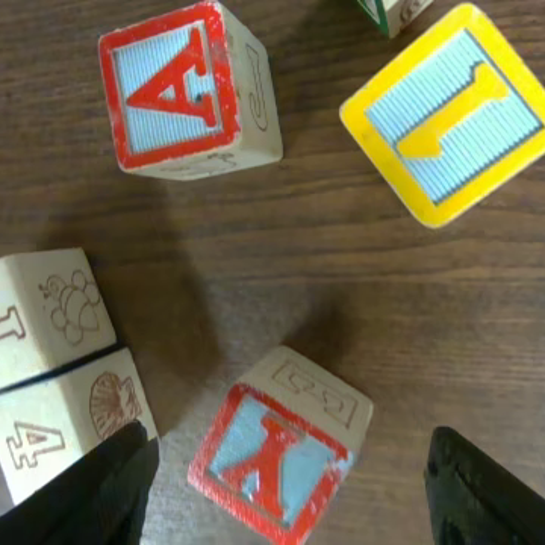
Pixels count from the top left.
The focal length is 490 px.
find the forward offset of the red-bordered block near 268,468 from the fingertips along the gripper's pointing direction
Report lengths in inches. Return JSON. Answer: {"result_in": 0.3}
